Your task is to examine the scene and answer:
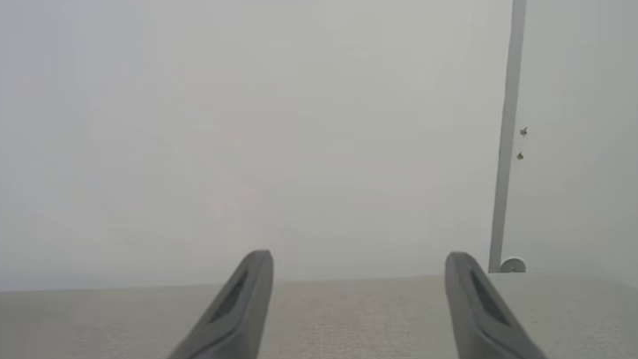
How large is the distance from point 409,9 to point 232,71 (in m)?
0.23

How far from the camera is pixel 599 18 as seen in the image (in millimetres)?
554

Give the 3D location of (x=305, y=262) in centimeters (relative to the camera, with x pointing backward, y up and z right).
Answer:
(-64.3, -12.1, -1.9)

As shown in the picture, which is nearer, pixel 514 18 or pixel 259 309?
pixel 259 309

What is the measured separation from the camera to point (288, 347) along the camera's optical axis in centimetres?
37.0

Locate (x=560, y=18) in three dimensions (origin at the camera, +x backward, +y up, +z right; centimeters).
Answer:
(-55.7, 21.5, 32.0)

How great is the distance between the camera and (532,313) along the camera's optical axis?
1.319ft

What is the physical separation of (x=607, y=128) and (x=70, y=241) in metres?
0.79

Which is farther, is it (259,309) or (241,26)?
(241,26)

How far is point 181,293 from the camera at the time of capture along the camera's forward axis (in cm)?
48.4

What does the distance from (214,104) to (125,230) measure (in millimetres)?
225

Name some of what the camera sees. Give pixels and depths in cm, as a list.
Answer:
- plain pale wall (144, 48): 55.3 cm

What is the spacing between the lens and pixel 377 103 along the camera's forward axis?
0.57 m

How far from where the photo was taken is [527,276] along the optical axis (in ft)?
1.56

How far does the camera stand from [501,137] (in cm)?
58.9

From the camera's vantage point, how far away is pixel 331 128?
0.58m

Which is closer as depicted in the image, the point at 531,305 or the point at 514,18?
the point at 531,305

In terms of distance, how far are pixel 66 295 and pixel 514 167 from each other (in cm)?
60.1
